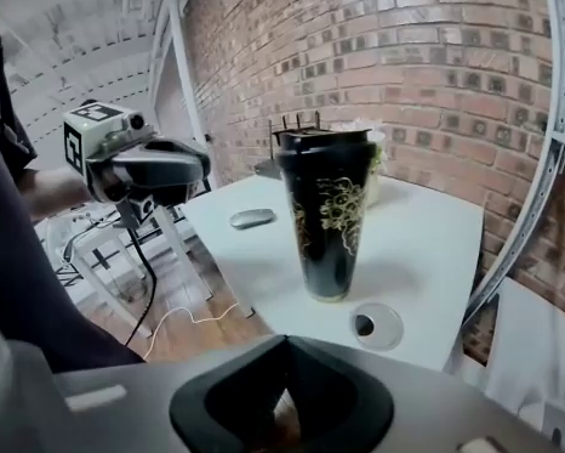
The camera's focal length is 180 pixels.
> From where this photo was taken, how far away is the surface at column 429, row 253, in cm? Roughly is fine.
Somewhere near 27 centimeters.
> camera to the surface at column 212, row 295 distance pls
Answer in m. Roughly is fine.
It's about 1.28 meters away.
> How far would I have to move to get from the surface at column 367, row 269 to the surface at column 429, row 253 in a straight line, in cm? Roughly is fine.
Just about 13 centimeters.
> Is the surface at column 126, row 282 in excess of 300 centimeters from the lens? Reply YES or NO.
NO.
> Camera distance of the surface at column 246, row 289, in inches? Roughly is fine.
It's about 11 inches away.
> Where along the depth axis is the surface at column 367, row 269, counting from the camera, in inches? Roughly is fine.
11 inches or so.
